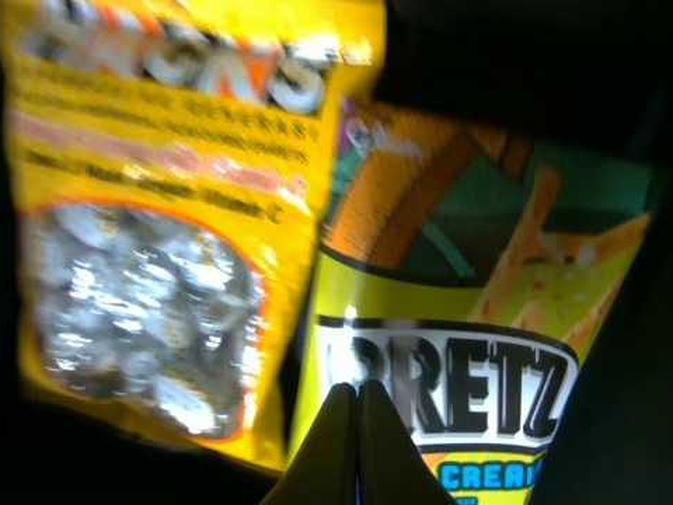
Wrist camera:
the depth at pixel (324,63)?
[A] 226 millimetres
[B] 56 millimetres
[C] 112 millimetres
[D] 28 millimetres
C

400 millimetres: is pixel (275,421) farther than that from the camera?
[A] No
[B] Yes
A

How far is pixel (199,359) from me, looking through this camera?
[A] 88 millimetres
[B] 141 millimetres
B

For pixel (244,396) and pixel (255,48), which is farther from the camera?
[A] pixel (255,48)
[B] pixel (244,396)
B

Tell me how far into the scene pixel (89,115) sits, measured from the camera.
[A] 427 millimetres
[B] 127 millimetres
[C] 285 millimetres
[D] 190 millimetres
B

Report the point-to-point distance between pixel (89,115) and pixel (227,54).
[A] 44 millimetres
[B] 28 millimetres
A

What's the z-distance of pixel (227,54) from the camera?
[A] 301 millimetres
[B] 187 millimetres
[C] 116 millimetres
C

